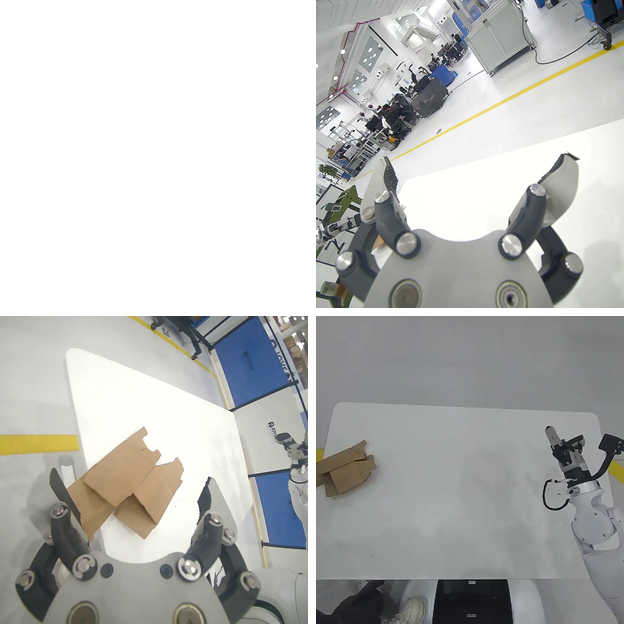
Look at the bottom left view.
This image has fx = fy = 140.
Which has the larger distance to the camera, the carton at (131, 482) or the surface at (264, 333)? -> surface at (264, 333)
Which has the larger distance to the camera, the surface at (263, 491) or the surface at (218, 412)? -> surface at (263, 491)
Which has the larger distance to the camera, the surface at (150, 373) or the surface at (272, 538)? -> surface at (272, 538)
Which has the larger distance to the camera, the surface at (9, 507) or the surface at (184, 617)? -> surface at (9, 507)
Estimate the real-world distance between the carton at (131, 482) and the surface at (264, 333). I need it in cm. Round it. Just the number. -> 401
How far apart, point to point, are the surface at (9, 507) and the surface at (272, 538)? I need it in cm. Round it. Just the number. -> 403
